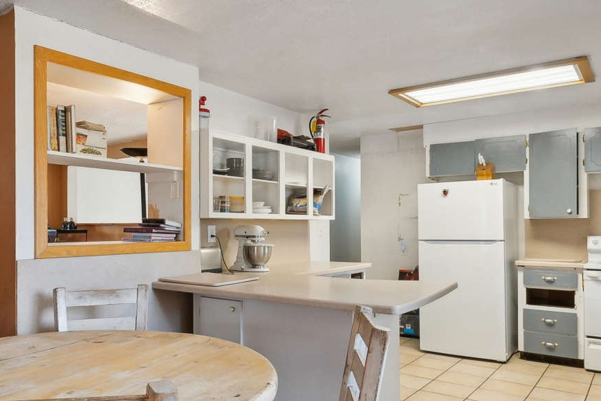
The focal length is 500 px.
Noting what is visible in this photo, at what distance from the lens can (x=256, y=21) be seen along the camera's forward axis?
2.74 metres

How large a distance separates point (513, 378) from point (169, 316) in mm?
2843

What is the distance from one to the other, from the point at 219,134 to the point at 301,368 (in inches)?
66.4

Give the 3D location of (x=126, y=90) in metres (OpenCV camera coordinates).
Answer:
(-1.12, -0.69, 3.07)

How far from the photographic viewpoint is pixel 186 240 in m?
3.28

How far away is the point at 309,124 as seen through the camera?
16.3 ft

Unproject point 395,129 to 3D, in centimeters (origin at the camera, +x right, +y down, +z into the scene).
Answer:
(101, -78, 596)

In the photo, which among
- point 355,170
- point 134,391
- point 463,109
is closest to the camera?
point 134,391

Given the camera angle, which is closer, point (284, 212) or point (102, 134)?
point (102, 134)

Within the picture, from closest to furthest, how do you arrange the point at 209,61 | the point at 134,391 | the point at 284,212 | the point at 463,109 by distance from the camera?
the point at 134,391, the point at 209,61, the point at 284,212, the point at 463,109

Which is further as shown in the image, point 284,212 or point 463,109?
point 463,109

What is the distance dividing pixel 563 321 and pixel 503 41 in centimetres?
267

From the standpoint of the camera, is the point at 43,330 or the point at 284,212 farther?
the point at 284,212

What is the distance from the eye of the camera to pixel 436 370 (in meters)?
4.40

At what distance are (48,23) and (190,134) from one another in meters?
1.11

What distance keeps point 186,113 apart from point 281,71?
2.54ft

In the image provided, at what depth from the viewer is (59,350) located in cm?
169

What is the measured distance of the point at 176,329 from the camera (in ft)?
10.6

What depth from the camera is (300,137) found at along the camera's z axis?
4.47 meters

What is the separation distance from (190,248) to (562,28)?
2.54 metres

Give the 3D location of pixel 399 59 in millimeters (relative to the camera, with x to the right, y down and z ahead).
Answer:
(614, -918, 3510)

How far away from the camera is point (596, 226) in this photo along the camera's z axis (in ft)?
16.6

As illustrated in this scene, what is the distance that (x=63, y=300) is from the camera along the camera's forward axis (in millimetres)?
2134
